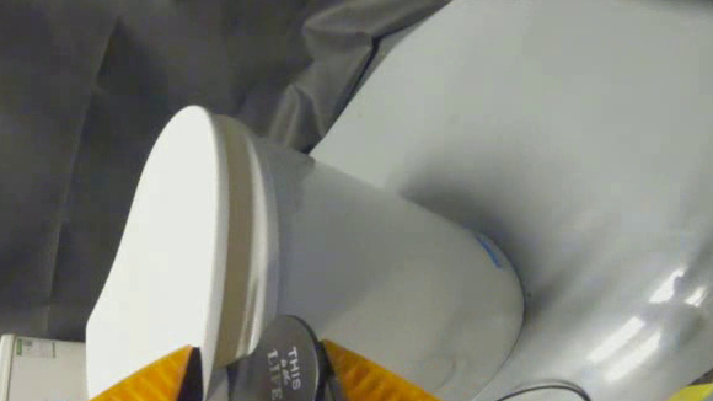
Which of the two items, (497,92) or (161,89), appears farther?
(161,89)

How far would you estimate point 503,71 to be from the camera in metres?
0.609

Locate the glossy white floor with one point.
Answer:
(628,146)

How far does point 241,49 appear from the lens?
2.834 feet

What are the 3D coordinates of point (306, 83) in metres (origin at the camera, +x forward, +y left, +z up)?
(1.002, 0.121, 0.355)

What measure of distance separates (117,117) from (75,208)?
300mm

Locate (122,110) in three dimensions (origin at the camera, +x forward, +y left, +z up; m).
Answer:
(0.795, 0.543, 0.249)

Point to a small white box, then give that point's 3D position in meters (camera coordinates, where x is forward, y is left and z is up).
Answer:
[35, 381], at (0.368, 0.435, -0.317)

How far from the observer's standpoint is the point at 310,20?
0.875m

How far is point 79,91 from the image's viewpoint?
0.709 m

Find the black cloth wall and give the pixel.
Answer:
(15, 110)

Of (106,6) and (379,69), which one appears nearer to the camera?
(106,6)

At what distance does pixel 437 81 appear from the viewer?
75.4 centimetres

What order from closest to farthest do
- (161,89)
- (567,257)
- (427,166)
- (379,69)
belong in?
(567,257) → (427,166) → (161,89) → (379,69)

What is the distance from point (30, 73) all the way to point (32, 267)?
62.1 centimetres

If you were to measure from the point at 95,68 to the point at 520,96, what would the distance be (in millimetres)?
871

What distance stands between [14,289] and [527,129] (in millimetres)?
1315

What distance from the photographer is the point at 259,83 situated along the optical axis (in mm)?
949

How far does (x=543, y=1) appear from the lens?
0.543 metres

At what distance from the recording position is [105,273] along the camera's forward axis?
3.169 ft
